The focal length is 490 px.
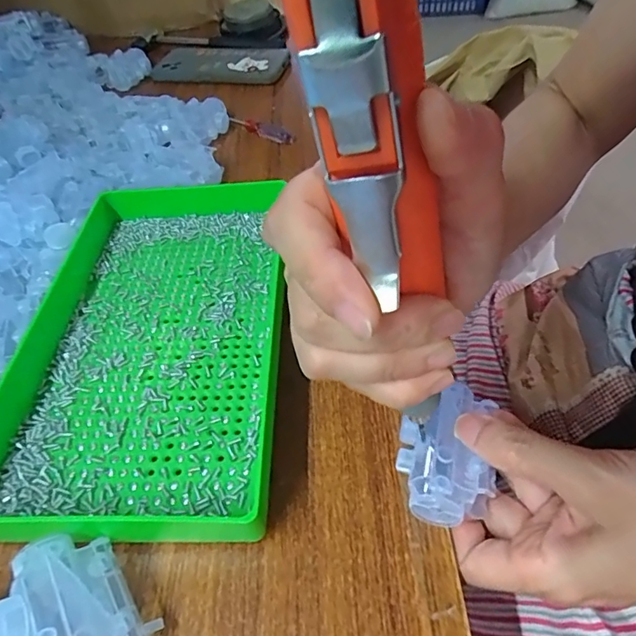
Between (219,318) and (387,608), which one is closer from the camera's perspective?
(387,608)

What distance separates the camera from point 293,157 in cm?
44.8

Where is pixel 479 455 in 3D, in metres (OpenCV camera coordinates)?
(0.074, 0.063, 0.230)

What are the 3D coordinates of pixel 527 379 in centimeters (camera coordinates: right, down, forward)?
(15.7, 4.5, 37.1)

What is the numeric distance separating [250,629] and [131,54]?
0.602m

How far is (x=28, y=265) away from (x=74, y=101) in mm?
258

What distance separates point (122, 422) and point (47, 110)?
39.7 cm

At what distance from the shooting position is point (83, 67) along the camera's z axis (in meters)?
0.566

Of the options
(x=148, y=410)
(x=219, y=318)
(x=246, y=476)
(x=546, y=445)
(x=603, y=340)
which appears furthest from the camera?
(x=603, y=340)

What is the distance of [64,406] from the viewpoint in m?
0.280

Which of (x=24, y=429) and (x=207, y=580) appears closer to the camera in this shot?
(x=207, y=580)

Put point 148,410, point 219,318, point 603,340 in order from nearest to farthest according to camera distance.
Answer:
point 148,410
point 219,318
point 603,340

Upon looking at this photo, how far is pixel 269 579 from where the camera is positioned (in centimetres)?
23.1

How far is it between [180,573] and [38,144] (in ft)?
1.276

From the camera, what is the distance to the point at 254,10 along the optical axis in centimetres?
61.2

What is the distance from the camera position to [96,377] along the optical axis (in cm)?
29.1

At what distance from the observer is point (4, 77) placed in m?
0.549

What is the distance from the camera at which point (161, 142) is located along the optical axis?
442mm

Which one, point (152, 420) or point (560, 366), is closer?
point (152, 420)

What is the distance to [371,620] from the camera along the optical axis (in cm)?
21.8

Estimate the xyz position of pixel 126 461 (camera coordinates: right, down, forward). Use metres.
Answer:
(-0.100, 0.074, 0.258)

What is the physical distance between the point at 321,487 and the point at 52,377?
17.3 cm
